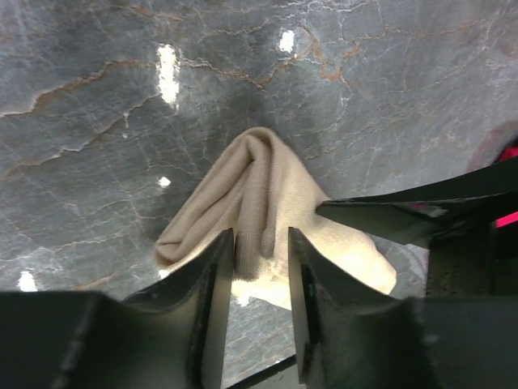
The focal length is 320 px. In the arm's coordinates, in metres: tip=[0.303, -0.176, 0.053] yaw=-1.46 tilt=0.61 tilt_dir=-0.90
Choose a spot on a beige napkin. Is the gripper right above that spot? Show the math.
Beige napkin: at (257, 192)
Spot straight below the gripper: (241, 215)
Gap right in the picture ≈ 0.011 m
Gap up in the picture ≈ 0.010 m
Picture right, in the arm's axes = (cos(yaw), sin(yaw)) = (cos(-1.46), sin(-1.46)) = (0.111, -0.994)
Picture up, in the arm's axes = (-sin(yaw), cos(yaw)) = (0.994, 0.111)
Move = gap right × picture right + gap up × picture up = 0.011 × (0.111, -0.994) + 0.010 × (0.994, 0.111) = (0.011, -0.010) m
New position = tip + move = (0.303, -0.176) + (0.011, -0.010) = (0.314, -0.186) m
Distance to move = √(0.011² + (-0.010)²) = 0.015 m
Lined up (within 0.02 m)? 0.015 < 0.02, so yes
